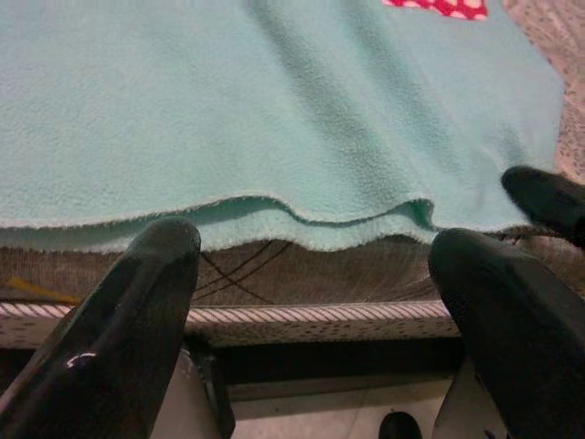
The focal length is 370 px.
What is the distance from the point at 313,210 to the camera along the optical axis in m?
0.19

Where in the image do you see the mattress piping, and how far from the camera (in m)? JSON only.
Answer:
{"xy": [320, 315], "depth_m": 0.240}

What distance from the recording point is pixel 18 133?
16.6cm

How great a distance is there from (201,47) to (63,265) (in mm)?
150

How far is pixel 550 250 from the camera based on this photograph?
0.24m

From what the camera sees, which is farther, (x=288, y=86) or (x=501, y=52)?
(x=501, y=52)

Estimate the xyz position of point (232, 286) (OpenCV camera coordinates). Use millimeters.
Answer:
(-35, 37, 203)

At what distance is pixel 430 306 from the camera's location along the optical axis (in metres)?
0.26

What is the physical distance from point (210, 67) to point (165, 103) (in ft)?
0.14

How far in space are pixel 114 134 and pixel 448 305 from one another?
0.546 ft

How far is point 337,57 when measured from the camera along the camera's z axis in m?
0.26

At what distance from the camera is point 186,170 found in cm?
18.0

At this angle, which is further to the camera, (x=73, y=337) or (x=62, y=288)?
(x=62, y=288)

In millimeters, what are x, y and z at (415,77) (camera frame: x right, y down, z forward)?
(88, -104, 267)

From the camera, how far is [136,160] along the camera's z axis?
0.575 feet

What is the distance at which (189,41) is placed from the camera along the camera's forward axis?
0.23 meters

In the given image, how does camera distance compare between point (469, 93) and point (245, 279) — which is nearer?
point (245, 279)

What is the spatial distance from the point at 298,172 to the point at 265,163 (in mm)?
18
